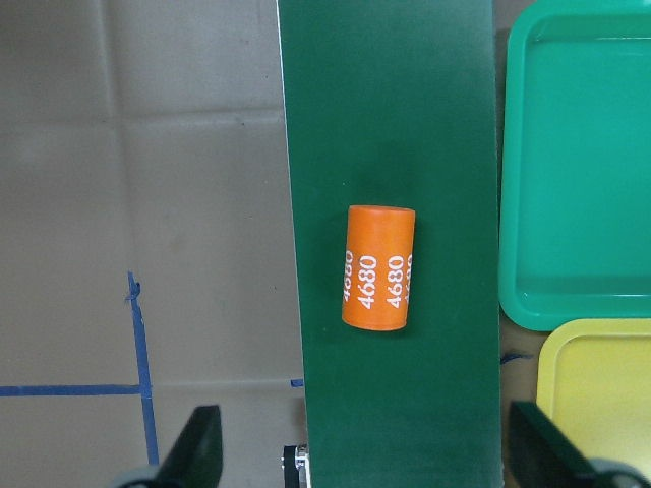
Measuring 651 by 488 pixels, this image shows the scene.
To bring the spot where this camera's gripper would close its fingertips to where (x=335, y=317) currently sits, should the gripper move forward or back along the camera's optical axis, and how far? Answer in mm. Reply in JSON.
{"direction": "forward", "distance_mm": 193}

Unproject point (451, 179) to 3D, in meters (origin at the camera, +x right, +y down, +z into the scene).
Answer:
(0.086, -0.044, 0.337)

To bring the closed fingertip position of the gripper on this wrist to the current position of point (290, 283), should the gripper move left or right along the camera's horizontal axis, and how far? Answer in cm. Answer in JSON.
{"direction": "left", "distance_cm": 4.8}

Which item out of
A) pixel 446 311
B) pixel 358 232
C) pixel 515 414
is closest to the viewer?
pixel 515 414

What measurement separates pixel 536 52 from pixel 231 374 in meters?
0.387

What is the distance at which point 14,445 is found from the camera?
456 millimetres

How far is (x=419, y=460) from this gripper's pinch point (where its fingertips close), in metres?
0.241

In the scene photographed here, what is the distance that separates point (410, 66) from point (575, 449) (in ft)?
0.891

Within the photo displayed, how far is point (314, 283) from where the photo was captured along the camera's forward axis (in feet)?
1.145

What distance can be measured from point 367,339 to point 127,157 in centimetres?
26.1

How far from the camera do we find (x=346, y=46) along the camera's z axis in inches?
12.78

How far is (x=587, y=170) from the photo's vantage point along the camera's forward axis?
398 mm

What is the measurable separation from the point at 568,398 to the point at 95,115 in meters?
0.492

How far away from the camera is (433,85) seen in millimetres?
327

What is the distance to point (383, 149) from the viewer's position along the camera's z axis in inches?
13.17

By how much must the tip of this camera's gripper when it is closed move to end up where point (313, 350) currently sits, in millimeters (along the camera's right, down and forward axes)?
(-24, 23, 197)

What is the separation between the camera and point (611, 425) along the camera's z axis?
16.83 inches

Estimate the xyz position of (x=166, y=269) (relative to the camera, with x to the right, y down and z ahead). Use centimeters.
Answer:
(-15.0, 2.6, 42.6)

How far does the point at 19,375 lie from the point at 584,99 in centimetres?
56.8

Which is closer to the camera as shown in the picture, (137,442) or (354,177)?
(354,177)

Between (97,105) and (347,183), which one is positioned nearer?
(347,183)

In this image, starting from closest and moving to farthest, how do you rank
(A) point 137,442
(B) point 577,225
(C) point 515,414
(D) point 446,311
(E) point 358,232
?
(C) point 515,414 → (E) point 358,232 → (D) point 446,311 → (B) point 577,225 → (A) point 137,442

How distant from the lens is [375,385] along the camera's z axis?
359 mm

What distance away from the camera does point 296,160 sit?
13.25 inches

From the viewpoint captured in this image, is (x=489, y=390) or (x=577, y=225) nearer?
(x=489, y=390)

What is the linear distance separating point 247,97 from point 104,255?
0.635ft

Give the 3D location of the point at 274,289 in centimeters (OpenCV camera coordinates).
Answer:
(-5.2, 4.4, 42.4)
